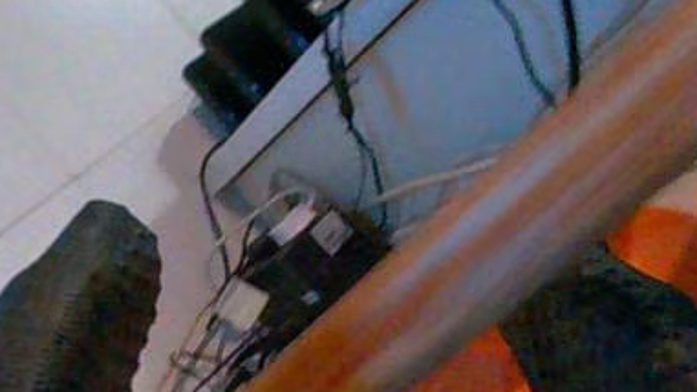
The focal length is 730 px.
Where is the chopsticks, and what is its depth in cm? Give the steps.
Pixel: (575, 182)
Edge pixels: (516, 144), (595, 241)
Span in the image = √((595 − 516)² + (241 − 144)²) = 125 px
True span ≈ 1.2 cm
Distance from the camera = focal length × true span / span in the image = 730 × 1.2 / 125 = 7.0 cm
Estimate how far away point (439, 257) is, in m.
0.071
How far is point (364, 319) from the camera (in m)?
0.076
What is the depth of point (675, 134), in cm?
6.2
